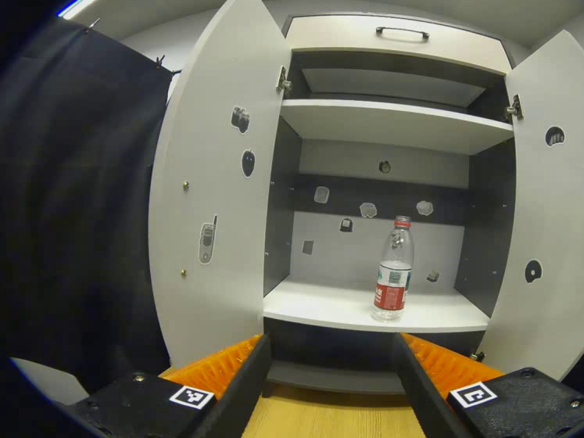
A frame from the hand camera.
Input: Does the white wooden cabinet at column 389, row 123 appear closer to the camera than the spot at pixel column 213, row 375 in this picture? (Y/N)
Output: N
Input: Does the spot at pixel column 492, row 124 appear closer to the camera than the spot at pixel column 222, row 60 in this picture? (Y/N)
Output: N
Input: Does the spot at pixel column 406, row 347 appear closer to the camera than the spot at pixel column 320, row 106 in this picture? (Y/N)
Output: Y
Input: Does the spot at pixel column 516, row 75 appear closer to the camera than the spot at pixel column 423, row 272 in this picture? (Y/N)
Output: Y
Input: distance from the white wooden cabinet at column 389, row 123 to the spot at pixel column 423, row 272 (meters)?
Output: roughly 0.462 meters
